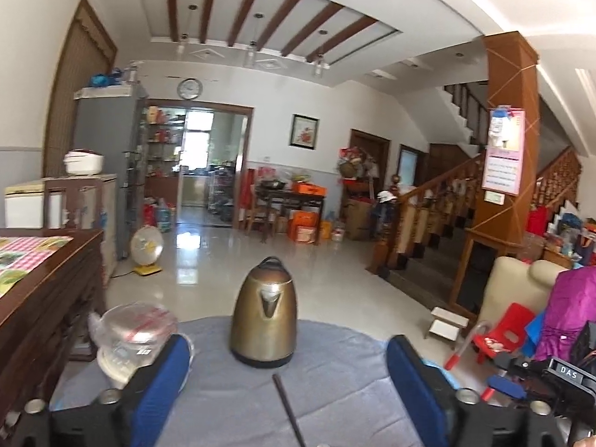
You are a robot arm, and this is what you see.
Suppose the picture is shown in a mirror. Does the staircase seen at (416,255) then appear on the right?
no
Would the staircase need a longer hook than the brass-coloured kettle to pull it in to the camera?
yes
After spinning the image a half circle, would the staircase lie left or right of centre?
left
Adding atmospheric haze in post, where far objects fade toward gray, which of the staircase or the brass-coloured kettle would fade more toward gray?
the staircase
